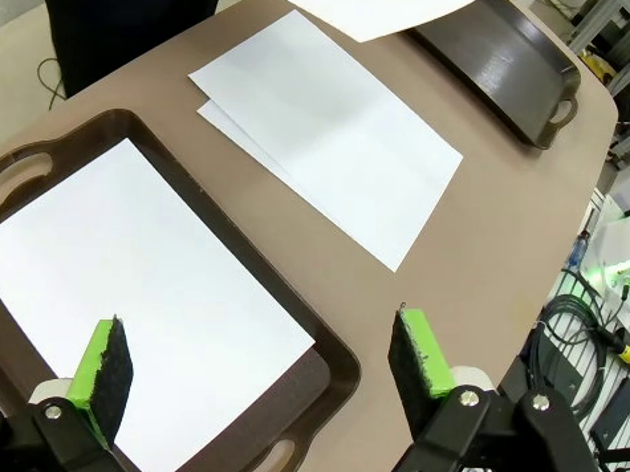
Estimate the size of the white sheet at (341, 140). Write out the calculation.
True size: about 32.7 cm
Endpoints: (233, 49), (430, 214)
Size in pixels = sqrt((430 - 233)^2 + (214 - 49)^2) = 257 px
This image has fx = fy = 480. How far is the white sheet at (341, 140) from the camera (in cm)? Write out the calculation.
Depth = focal length * true size / size in pixels = 480 * 32.7 / 257 = 61.1 cm
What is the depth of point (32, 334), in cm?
40.9
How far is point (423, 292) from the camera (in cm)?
51.3
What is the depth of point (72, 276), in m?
0.441
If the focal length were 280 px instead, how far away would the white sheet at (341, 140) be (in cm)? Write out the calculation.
Depth = focal length * true size / size in pixels = 280 * 32.7 / 257 = 35.6 cm
